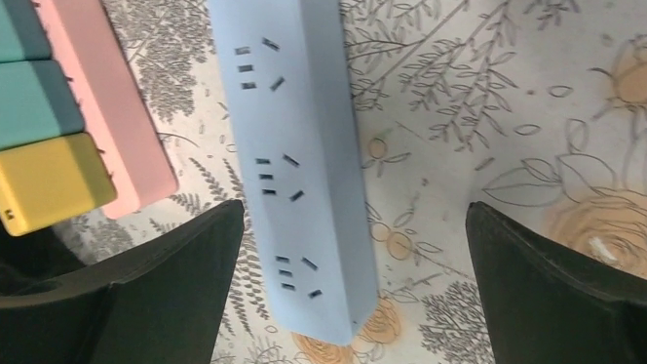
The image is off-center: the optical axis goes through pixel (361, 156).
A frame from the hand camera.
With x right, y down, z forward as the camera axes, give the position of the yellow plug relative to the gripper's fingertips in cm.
(-15.3, -0.5, 5.6)
